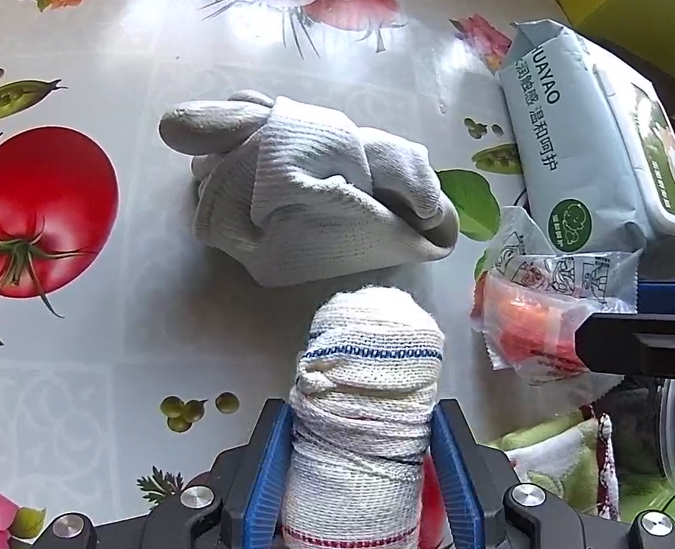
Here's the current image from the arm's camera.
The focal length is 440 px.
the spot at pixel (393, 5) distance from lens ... 221 mm.
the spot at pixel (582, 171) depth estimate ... 173 mm.
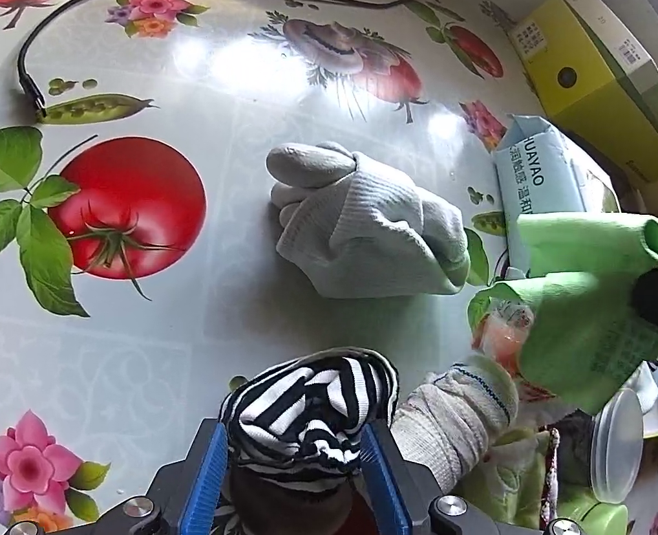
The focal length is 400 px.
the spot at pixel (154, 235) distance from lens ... 152 mm.
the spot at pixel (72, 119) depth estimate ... 149 mm.
